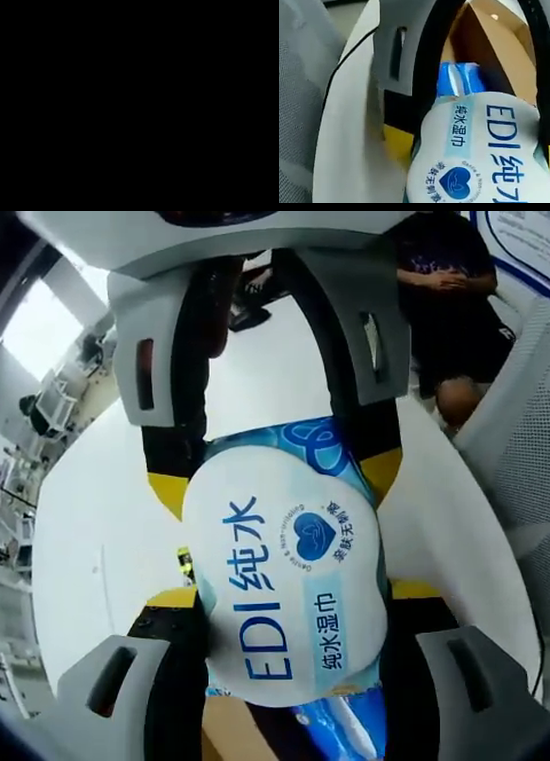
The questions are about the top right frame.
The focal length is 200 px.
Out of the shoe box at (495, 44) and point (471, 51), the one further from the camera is point (471, 51).
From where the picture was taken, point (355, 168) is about 25.3 centimetres away.
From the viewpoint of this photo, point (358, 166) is 25.4 centimetres away.
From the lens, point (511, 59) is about 28.2 centimetres away.
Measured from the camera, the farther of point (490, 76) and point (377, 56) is point (490, 76).
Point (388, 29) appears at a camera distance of 9.6 centimetres.
